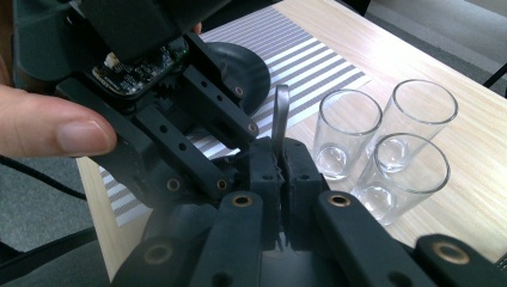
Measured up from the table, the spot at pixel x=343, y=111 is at 8 centimeters.
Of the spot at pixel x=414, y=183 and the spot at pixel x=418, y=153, the spot at pixel x=418, y=153 is higher.
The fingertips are 22 centimeters off the table.
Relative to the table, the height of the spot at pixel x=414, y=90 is 10 centimeters.
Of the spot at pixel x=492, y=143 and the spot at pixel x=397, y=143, the spot at pixel x=492, y=143 is lower.
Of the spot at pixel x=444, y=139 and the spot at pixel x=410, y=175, the spot at pixel x=444, y=139 is lower.
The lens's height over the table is 32 centimeters.
